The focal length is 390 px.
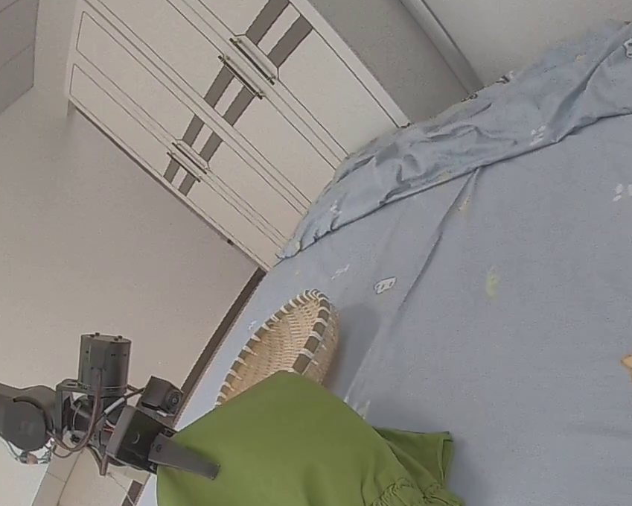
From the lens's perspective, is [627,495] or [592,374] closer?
[627,495]

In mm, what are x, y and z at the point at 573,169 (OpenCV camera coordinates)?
(344, -138, 470)

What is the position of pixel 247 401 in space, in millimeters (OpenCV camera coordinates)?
(-75, 143, 381)

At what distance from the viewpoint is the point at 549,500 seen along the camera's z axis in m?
0.192

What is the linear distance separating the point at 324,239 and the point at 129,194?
2610 millimetres

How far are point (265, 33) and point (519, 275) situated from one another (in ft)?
4.584

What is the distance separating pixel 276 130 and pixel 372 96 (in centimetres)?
50.9

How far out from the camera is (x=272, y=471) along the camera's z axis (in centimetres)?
29.8

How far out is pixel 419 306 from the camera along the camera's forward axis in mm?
509

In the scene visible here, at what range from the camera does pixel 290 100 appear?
1.606 metres

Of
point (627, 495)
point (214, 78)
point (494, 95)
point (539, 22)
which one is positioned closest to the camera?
point (627, 495)

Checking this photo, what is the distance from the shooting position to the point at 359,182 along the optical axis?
3.453ft

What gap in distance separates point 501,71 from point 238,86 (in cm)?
108.8

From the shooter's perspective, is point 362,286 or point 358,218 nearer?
point 362,286

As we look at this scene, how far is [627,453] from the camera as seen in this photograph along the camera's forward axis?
0.171m

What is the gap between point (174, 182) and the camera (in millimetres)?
2490

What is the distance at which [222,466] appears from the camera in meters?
0.329

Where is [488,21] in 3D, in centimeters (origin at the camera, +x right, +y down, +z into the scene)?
(60.9, -98.3, 142.4)

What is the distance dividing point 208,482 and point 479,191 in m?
0.579

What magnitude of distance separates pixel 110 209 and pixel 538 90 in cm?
336.2

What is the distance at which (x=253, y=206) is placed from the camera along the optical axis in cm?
227.4

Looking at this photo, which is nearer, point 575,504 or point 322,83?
point 575,504

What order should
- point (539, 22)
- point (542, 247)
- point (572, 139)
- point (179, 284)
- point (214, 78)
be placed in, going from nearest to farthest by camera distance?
point (542, 247)
point (572, 139)
point (539, 22)
point (214, 78)
point (179, 284)
